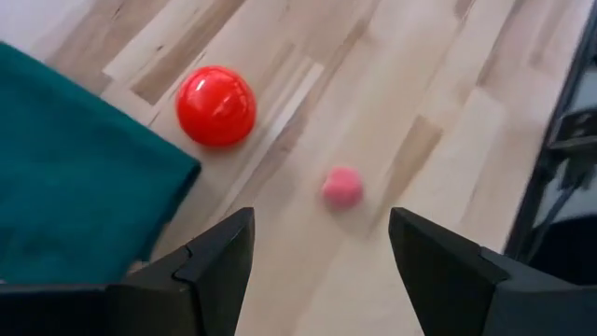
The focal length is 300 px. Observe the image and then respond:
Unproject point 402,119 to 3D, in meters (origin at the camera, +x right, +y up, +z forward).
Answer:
(0.103, 0.052, 0.303)

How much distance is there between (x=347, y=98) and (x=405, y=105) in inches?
2.55

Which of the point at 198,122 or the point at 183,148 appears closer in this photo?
the point at 198,122

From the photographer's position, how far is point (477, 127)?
0.33 metres

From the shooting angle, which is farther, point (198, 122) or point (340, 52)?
point (340, 52)

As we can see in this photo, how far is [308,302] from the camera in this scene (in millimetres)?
248

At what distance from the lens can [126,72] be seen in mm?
235

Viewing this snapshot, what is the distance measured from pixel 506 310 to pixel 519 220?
327 mm

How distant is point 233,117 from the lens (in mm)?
210

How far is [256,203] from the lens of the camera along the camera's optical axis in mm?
248

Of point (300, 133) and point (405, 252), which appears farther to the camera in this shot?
point (300, 133)

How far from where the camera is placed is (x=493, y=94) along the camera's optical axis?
346 mm

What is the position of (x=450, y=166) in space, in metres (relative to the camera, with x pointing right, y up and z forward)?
(0.155, 0.004, 0.311)

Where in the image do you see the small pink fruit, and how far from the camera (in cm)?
(342, 187), 24.9 cm

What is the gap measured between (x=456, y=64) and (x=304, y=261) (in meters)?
0.27

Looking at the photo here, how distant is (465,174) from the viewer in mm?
315

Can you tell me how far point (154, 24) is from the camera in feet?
0.81

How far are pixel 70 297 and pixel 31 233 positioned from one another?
8.67 inches
